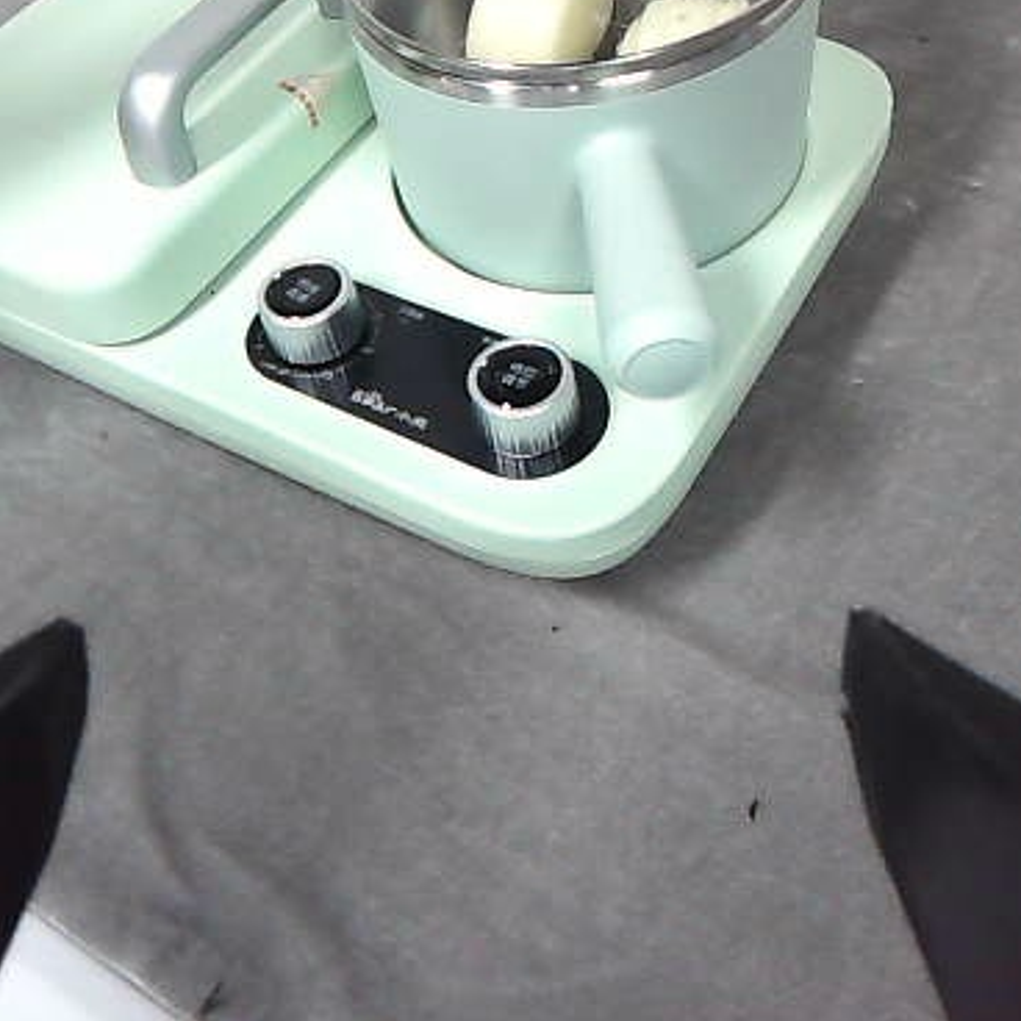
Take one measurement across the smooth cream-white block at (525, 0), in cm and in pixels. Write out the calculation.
Physical span ≈ 4.7 cm
Edge pixels: (475, 0), (611, 0)
Span in the image = 611 - 475 = 136 px
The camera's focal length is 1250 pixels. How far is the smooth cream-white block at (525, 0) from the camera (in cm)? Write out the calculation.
Depth = focal length * physical span / span in the image = 1250 * 4.7 / 136 = 43.2 cm
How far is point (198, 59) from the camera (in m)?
0.433
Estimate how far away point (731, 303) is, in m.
0.411
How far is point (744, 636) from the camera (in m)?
0.391
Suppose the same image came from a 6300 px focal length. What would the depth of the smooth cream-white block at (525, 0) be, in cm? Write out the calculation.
Depth = focal length * physical span / span in the image = 6300 * 4.7 / 136 = 217.7 cm
